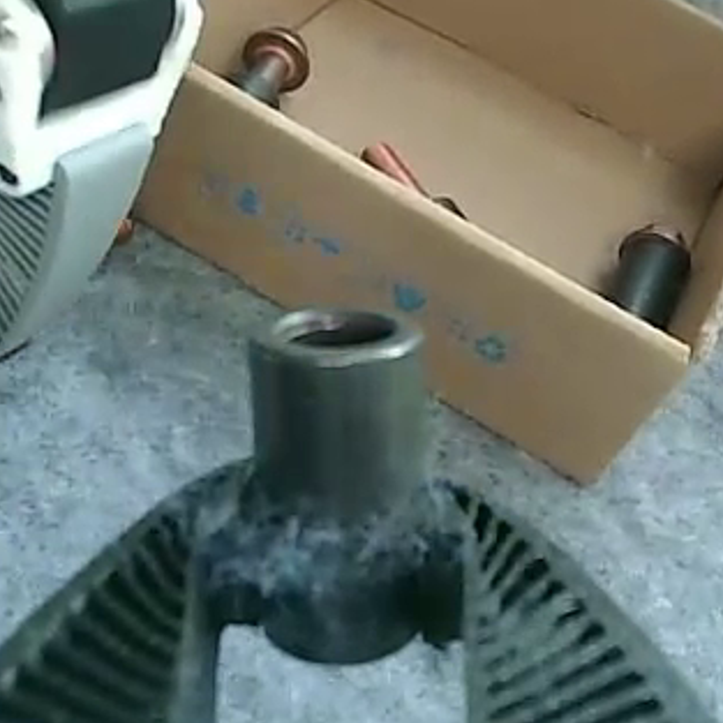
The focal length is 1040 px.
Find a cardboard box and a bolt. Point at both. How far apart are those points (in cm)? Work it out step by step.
Cardboard box: pixel (553, 95), depth ≈ 36.2 cm
Bolt: pixel (276, 56), depth ≈ 30.8 cm
Difference across the image ≈ 9.0 cm
Depth difference = 36.2 - 30.8 = 5.4 cm
Straight-line distance = √(difference across the image² + depth difference²) = √(9.0² + 5.4²) = 10.5 cm
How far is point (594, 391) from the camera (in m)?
0.232
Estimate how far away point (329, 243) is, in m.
0.239
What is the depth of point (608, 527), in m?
0.250
